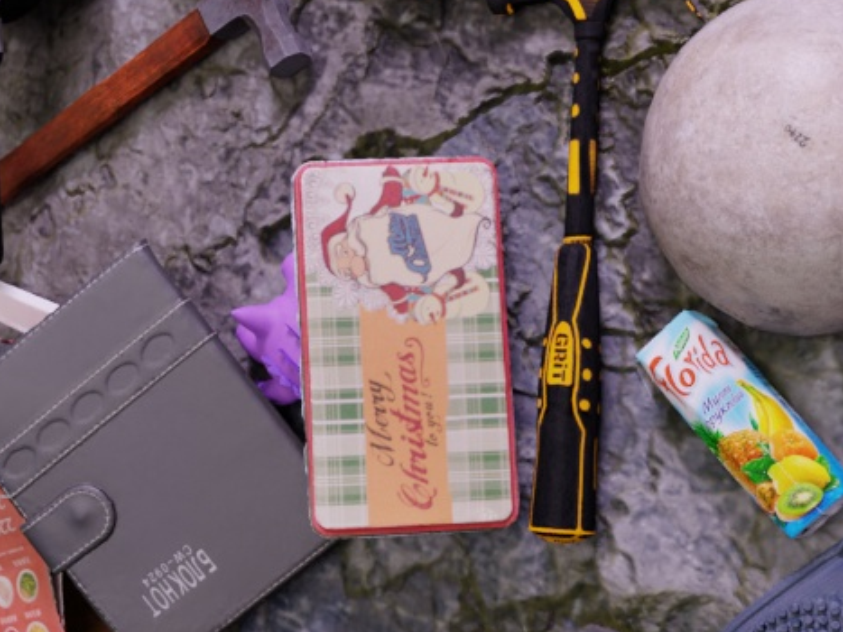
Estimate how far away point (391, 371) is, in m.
0.876
